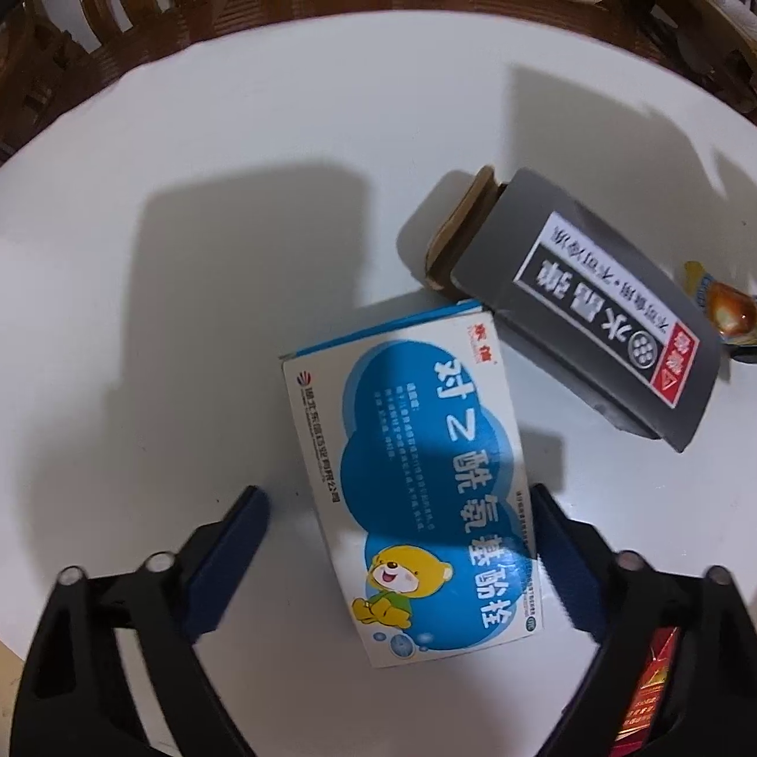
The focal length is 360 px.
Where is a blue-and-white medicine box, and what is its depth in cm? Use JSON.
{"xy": [416, 495], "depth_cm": 9.3}
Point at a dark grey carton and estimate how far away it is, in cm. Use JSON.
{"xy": [590, 303], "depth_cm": 8.9}
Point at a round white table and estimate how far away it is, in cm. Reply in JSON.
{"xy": [223, 262], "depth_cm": 11.3}
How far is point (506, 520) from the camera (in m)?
0.093
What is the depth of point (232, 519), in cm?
9.0
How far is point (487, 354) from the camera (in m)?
0.091
